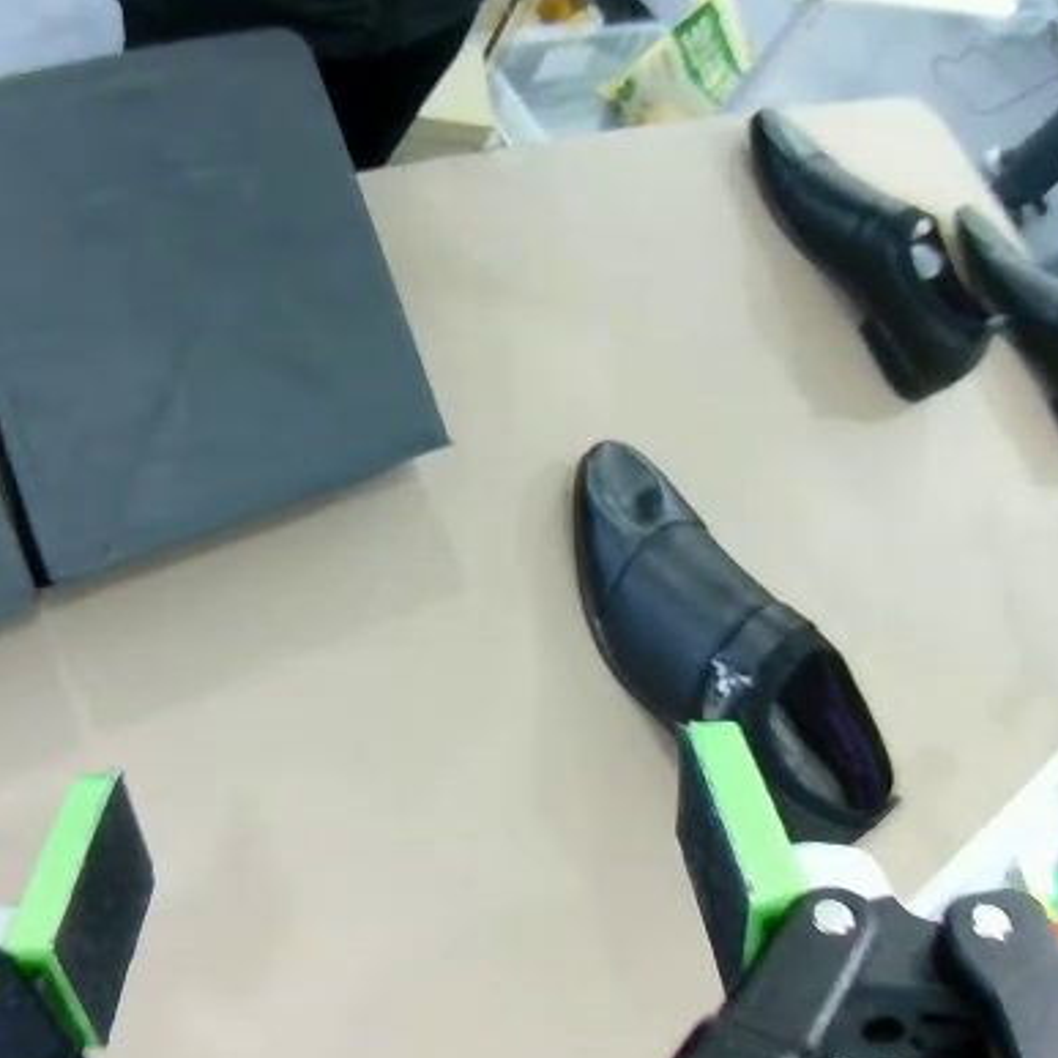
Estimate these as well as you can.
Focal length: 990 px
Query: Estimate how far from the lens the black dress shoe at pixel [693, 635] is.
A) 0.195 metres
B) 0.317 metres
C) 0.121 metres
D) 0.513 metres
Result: D)
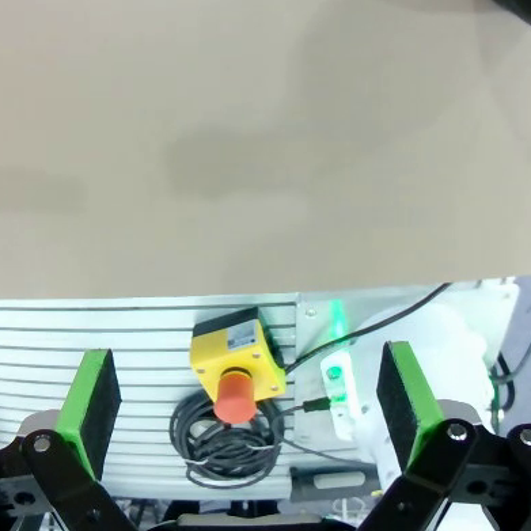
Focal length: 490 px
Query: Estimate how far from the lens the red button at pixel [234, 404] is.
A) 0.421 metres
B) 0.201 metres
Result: A)
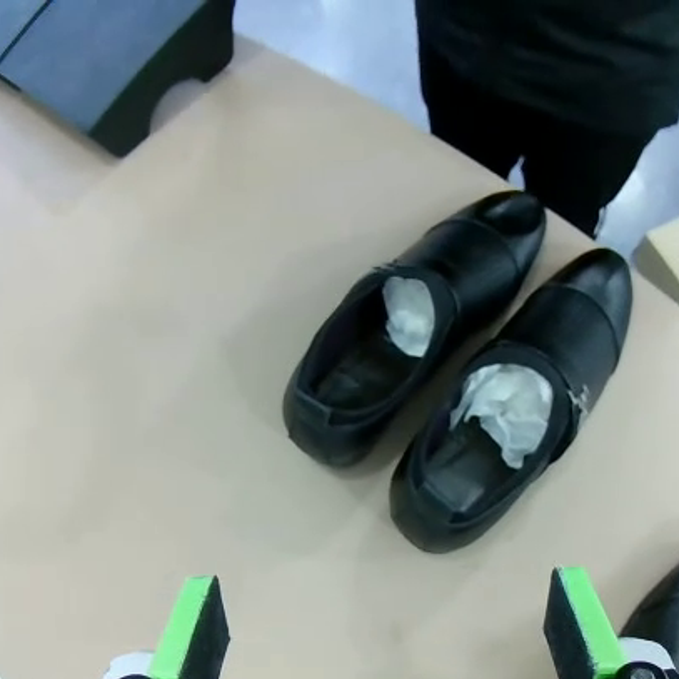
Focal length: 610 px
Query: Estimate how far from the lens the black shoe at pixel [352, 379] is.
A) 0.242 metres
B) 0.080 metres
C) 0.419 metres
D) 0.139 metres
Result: C)
